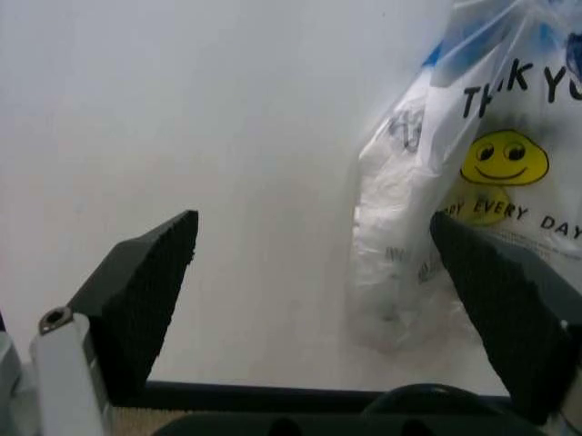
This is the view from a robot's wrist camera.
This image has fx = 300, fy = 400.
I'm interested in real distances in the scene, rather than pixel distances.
From the spot at column 400, row 157 to the spot at column 453, row 113 it is 8.0 cm.
As far as I can tell, the spot at column 269, row 108 is 43.0 cm from the camera.
The spot at column 350, row 143 is at a depth of 44.2 cm.
The spot at column 26, row 172 has a depth from the camera of 45.9 cm.
Relative to the camera, the spot at column 400, row 157 sits at a depth of 40.8 cm.
The Euclidean distance from the spot at column 114, row 173 to the spot at column 269, row 108 measures 25.7 cm.
The camera sees the spot at column 298, row 254 at a depth of 48.8 cm.
